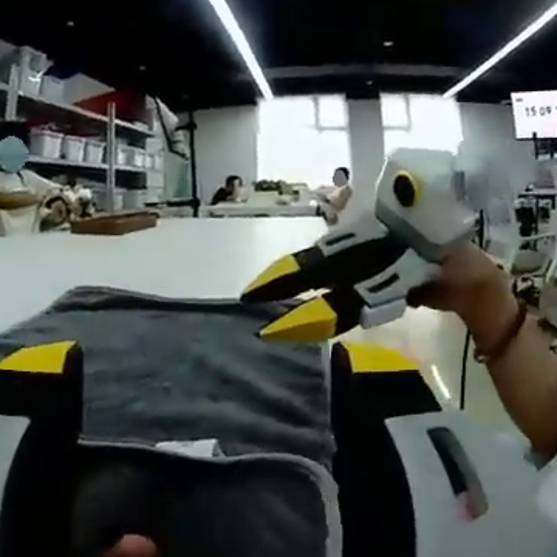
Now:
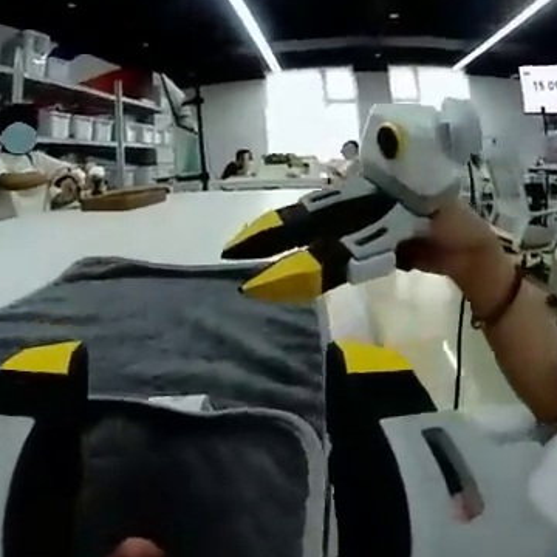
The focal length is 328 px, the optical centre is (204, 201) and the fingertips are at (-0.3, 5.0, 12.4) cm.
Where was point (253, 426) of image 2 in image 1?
[268, 471]
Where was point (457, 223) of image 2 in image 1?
[466, 265]
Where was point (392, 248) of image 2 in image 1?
[403, 295]
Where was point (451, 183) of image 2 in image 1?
[464, 231]
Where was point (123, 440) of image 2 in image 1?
[131, 487]
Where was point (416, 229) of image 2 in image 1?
[427, 274]
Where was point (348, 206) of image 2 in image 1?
[362, 250]
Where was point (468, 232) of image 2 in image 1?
[475, 272]
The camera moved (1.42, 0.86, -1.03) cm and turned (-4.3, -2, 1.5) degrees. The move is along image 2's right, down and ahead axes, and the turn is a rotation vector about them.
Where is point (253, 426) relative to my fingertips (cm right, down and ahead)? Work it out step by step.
Match in image 1: (268, 471)
Lens distortion: too large to triangulate
Depth ≈ 13.9 cm
Right of the camera ≈ 2.6 cm
Down from the camera ≈ 11.6 cm
Offset = (right, down, depth) - fingertips = (2.6, 11.6, 13.9) - (-0.3, 5.0, 12.4) = (2.9, 6.6, 1.5) cm
Would the fingertips close on that exact spot? no
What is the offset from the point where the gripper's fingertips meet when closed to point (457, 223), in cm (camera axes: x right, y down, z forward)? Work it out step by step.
Match in image 1: (466, 265)
Lens distortion: too large to triangulate
Depth ≈ 18.7 cm
Right of the camera ≈ 18.6 cm
Down from the camera ≈ 1.6 cm
Offset = (right, down, depth) - fingertips = (18.6, 1.6, 18.7) - (-0.3, 5.0, 12.4) = (18.9, -3.4, 6.3) cm
Would the fingertips close on that exact spot? no
